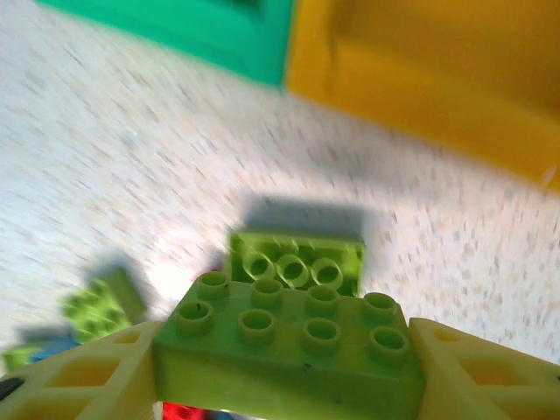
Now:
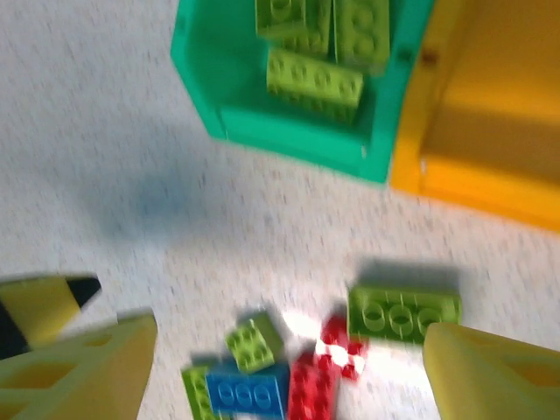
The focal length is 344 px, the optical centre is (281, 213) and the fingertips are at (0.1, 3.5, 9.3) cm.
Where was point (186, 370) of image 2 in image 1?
[7, 353]
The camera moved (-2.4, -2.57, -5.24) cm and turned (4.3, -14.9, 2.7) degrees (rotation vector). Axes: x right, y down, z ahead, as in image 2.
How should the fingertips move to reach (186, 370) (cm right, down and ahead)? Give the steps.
Same point in image 1: (7, 353)
Lens distortion: small
Without the rotation = (7, 353) rotated by (-4.3, 14.9, -2.7) degrees = (131, 370)
Parallax in x = 131 − 186 = -55 px
Pixels from centre = 131 − 281 = -150 px
Depth = (focal length × move right − pixels from centre × move ahead) / parallax = (344 × (-2.4) − (-150) × (-5.24)) / (-55) = (-825.6 − 786) / (-55) = -1611.6 / (-55) = 29.3 cm
Right of the camera = (x − centre x) × depth / focal length = (186 − 281) × 29.3 / 344 = -8.1 cm
Down from the camera = (y − centre y) × depth / focal length = (370 − 213) × 29.3 / 344 = 13.4 cm
From the fingertips = (right, down, depth) − fingertips = (-8.1, 13.4, 29.3) − (0.1, 3.5, 9.3) = (-8.2, 9.9, 20.0) cm
Is that point where the fingertips would close? no
